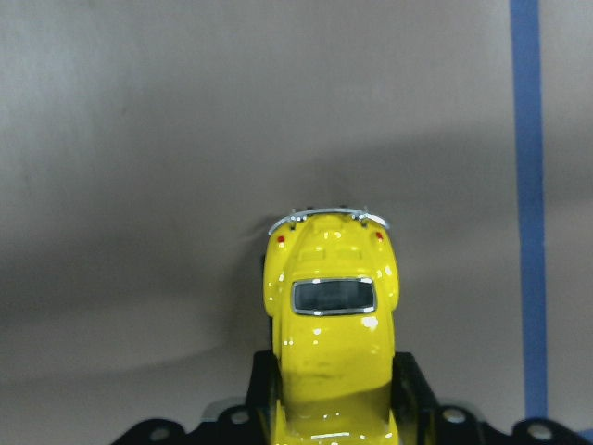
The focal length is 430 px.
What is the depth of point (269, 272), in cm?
14.5
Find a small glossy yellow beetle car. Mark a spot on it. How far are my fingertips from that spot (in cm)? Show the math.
Where the fingertips would meet: pixel (332, 378), depth: about 16.0 cm
Small glossy yellow beetle car: pixel (330, 269), depth: about 13.8 cm
Ahead = object depth - fingertip depth = 13.8 - 16.0 = -2.2 cm
Right of the fingertips: about -0.2 cm
Down from the fingertips: about -4.3 cm
Total distance = sqrt(ahead^2 + right^2 + down^2) = sqrt((-2.2)^2 + (-0.2)^2 + (-4.3)^2) = 4.8 cm
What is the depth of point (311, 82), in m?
0.148
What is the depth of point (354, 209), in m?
0.160
